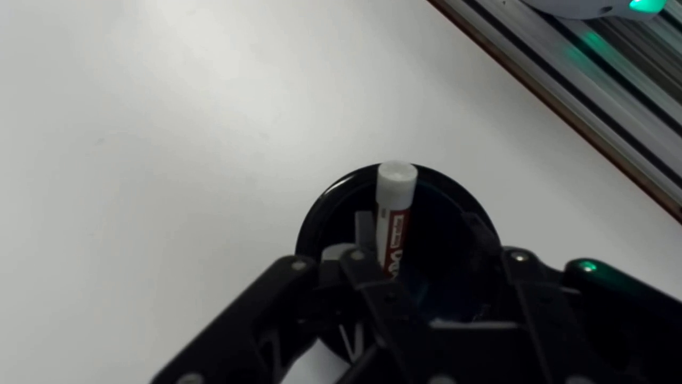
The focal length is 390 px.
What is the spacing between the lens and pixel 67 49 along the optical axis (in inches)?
11.20

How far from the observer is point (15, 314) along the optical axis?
0.798ft

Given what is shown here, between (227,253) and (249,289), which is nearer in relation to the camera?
(249,289)

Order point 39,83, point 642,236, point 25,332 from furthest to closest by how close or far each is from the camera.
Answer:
point 642,236 → point 39,83 → point 25,332

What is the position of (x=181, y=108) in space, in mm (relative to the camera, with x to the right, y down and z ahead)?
(-118, -62, 285)

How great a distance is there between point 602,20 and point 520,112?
0.094m

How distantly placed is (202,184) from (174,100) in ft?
0.221

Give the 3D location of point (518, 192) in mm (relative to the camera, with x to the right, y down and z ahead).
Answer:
(137, -1, 307)

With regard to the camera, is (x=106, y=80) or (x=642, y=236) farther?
(x=642, y=236)

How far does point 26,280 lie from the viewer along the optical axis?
0.248 m

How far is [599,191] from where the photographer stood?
0.318 meters

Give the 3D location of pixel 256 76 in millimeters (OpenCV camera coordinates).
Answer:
(-67, -90, 298)

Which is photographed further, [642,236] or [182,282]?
[642,236]

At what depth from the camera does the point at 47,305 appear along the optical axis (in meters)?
0.246

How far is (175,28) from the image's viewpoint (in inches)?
11.77

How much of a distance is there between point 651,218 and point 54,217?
0.445 metres

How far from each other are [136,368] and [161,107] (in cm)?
17.6

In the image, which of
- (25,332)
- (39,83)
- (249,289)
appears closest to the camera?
(249,289)

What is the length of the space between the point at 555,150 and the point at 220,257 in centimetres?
27.5

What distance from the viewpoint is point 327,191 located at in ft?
0.648

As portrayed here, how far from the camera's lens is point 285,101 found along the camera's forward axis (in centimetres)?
29.7

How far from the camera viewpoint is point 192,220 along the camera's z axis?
26.8cm

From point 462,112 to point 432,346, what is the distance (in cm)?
26.9
